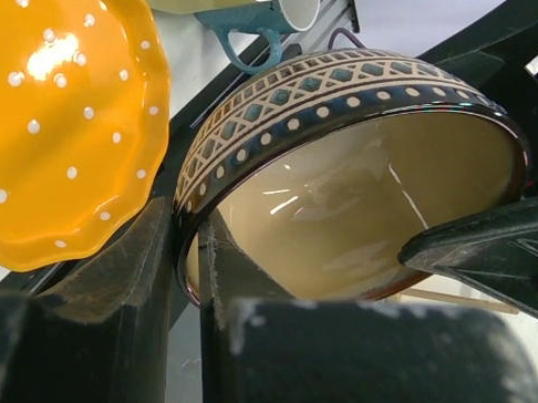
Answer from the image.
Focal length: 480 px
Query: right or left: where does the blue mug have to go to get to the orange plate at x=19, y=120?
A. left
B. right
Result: A.
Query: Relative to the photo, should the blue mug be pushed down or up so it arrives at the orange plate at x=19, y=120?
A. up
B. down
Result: B.
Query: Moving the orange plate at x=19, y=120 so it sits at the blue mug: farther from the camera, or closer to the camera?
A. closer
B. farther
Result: B.
